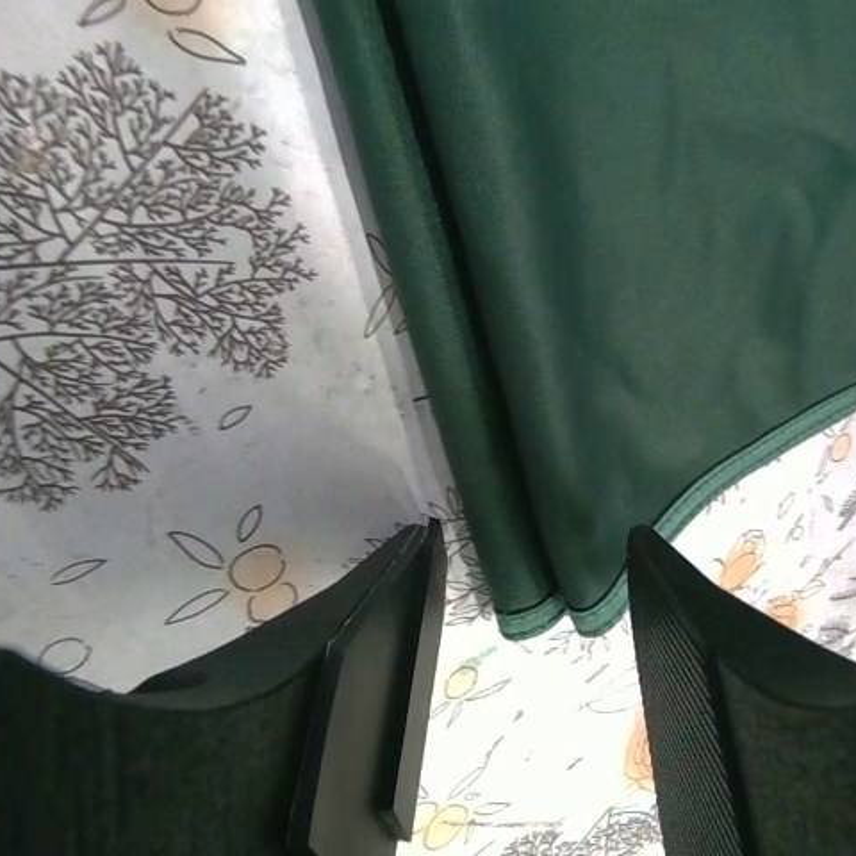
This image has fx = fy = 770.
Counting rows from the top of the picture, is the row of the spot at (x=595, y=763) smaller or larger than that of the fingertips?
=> Larger
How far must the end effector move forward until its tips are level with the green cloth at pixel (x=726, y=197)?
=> 2.5 inches
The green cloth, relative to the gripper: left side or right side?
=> Right
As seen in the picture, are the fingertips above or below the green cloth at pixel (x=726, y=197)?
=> Below
